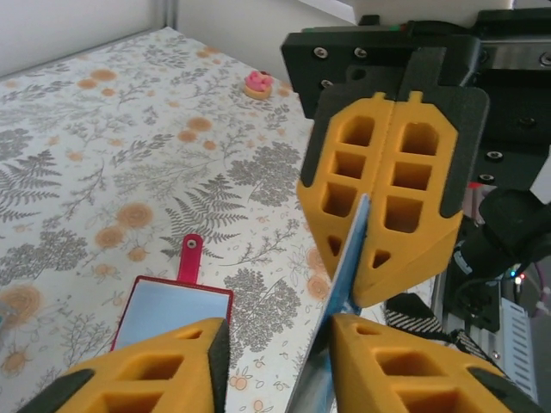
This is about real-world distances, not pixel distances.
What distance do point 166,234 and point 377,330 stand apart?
35.9 cm

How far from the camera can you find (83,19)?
2.182ft

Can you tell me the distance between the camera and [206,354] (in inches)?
2.72

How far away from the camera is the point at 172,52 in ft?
2.33

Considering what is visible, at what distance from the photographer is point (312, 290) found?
1.314 feet

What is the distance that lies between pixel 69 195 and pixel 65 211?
2.5 cm

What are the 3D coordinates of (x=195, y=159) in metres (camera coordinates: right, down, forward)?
(-0.113, -0.070, 0.504)

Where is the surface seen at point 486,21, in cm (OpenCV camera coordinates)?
(7.1, -6.1, 11.0)

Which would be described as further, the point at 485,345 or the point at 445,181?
the point at 485,345

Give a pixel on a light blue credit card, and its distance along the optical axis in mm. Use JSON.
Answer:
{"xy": [349, 258], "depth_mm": 94}

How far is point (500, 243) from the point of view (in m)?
0.42

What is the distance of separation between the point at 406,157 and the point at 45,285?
363 mm

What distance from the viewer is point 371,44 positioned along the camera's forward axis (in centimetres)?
11.9

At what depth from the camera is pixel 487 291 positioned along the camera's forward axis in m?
0.45

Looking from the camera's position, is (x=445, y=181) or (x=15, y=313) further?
(x=15, y=313)

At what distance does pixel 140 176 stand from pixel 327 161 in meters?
0.40

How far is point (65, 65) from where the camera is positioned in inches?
23.11
